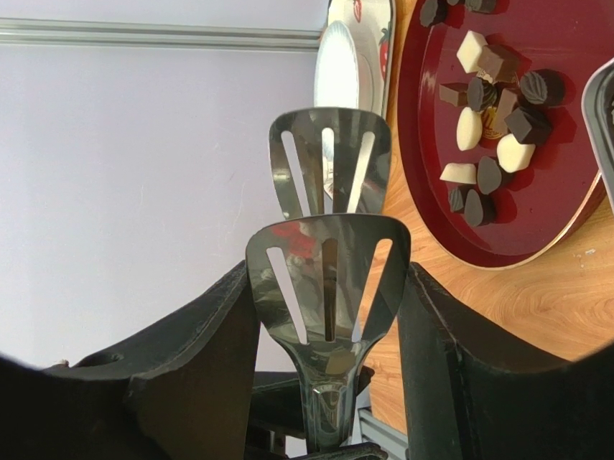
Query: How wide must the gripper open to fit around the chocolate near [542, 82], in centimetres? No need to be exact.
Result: About 3 cm
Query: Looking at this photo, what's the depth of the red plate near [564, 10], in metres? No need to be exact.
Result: About 0.33 m
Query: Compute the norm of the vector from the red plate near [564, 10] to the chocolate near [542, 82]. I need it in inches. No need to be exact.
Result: About 2 in
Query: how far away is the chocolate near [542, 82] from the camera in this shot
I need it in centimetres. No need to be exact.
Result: About 34 cm
